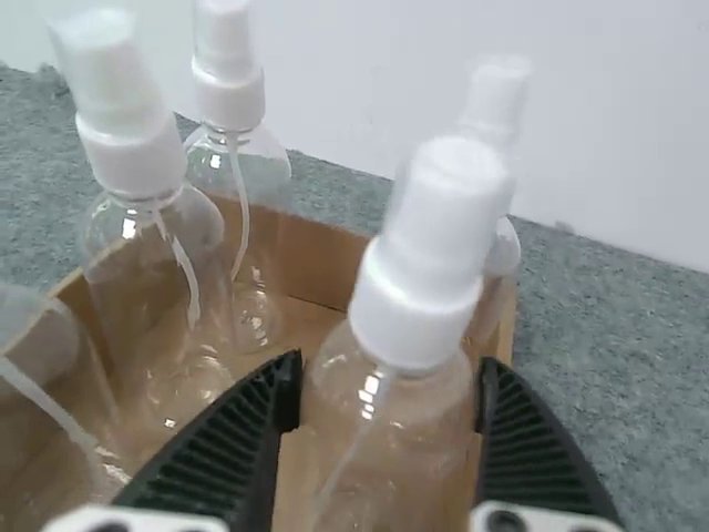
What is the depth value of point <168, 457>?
Around 8.9 cm.
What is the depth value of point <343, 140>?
Around 42.5 cm.
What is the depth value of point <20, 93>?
Around 46.0 cm.
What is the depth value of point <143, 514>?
Around 7.8 cm.
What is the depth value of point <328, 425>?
Around 11.3 cm.
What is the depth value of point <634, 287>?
Around 34.7 cm.
